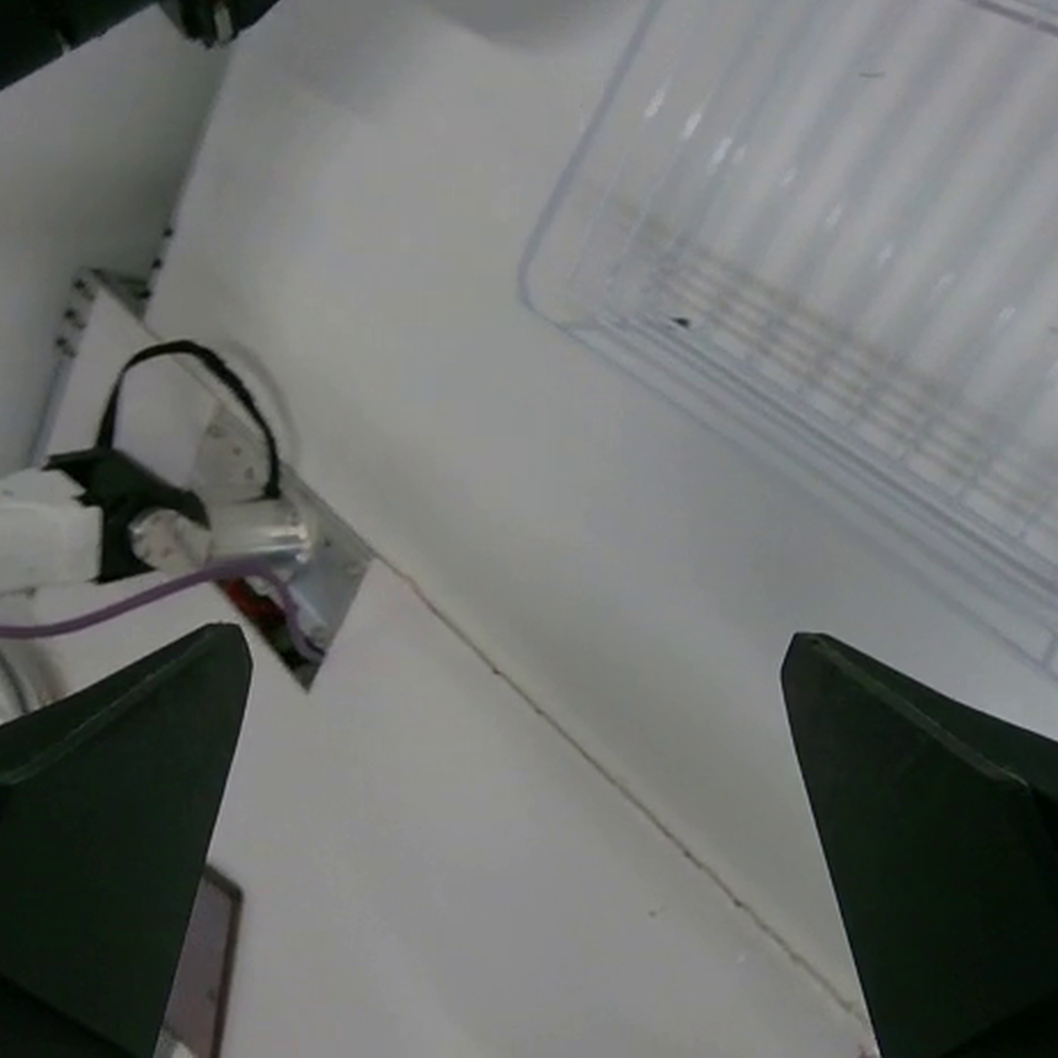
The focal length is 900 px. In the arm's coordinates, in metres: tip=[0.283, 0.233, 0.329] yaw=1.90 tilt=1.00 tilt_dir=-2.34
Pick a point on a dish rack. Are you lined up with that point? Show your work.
Dish rack: pixel (903, 213)
Going straight down, the gripper lands at: (926, 560)
Offset right in the image ≈ -0.008 m
Offset up in the image ≈ 0.165 m
Image right, in the arm's axes = (cos(yaw), sin(yaw)) = (cos(1.90), sin(1.90)) = (-0.323, 0.946)
Image up, in the arm's axes = (-sin(yaw), cos(yaw)) = (-0.946, -0.323)
Move = offset right × image right + offset up × image up = -0.008 × (-0.323, 0.946) + 0.165 × (-0.946, -0.323) = (-0.154, -0.061) m
Goal = tip + move = (0.283, 0.233) + (-0.154, -0.061) = (0.129, 0.172) m
Distance to move = √((-0.154)² + (-0.061)²) = 0.166 m
Lined up (within 0.02 m)? 0.166 ≥ 0.02, so no
